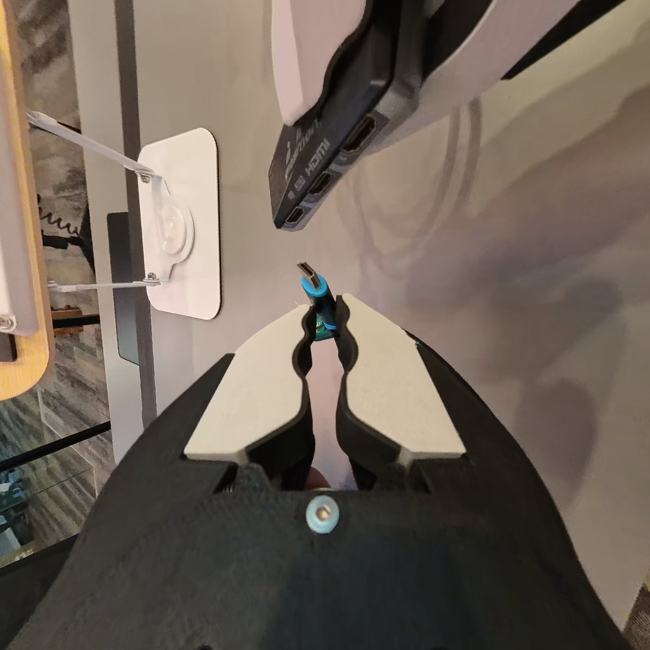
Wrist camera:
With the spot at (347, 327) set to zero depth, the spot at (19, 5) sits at 1926 millimetres.
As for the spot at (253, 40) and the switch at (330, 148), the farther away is the spot at (253, 40).
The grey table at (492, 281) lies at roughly 197 millimetres from the camera.
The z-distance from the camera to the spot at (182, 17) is 311 millimetres.
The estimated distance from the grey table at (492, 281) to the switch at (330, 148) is 161 millimetres.
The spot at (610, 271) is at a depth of 166 millimetres.
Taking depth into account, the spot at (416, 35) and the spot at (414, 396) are 98 millimetres apart.
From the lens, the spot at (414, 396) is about 77 millimetres away.
